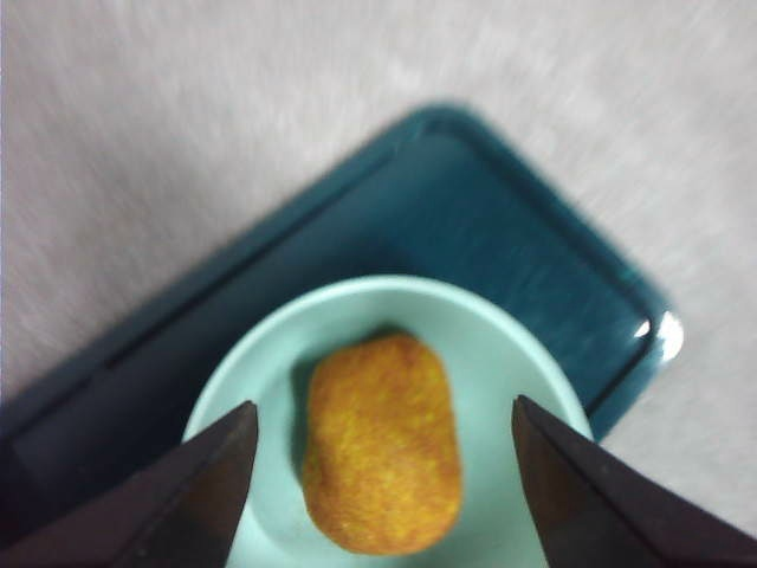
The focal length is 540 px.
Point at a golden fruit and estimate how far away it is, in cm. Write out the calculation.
Position in the image: (381, 445)
Edge pixels: (304, 457), (455, 435)
Size in pixels = sqrt((455 - 304)**2 + (457 - 435)**2) = 153 px
Physical size ~ 5.1 cm
Depth = focal length * physical size / size in pixels = 540 * 5.1 / 153 = 18.0 cm
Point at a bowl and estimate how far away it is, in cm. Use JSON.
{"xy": [497, 343], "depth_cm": 18.5}
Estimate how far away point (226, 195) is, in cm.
23.6
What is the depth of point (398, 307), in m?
0.189
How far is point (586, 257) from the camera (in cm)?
25.1
